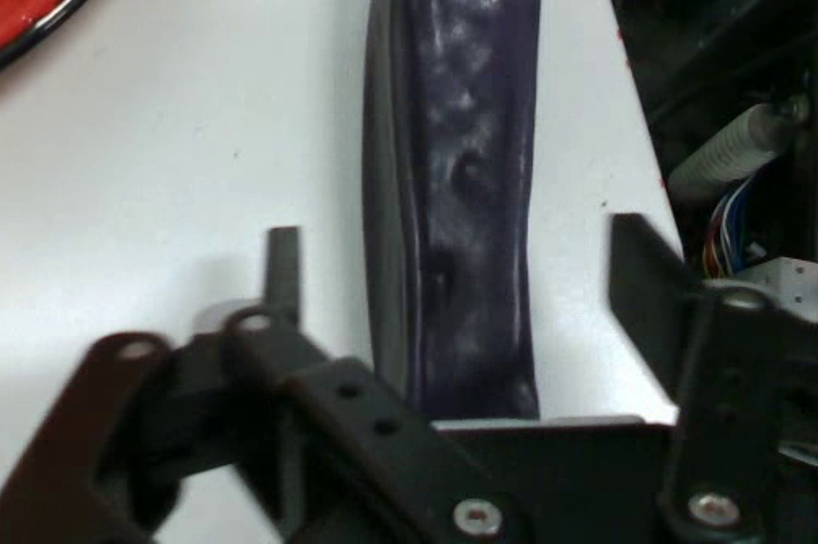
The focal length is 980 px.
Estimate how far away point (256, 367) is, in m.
0.132
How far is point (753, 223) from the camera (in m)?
0.610
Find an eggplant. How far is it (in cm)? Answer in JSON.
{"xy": [458, 171], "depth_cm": 21.0}
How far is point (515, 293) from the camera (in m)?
0.205
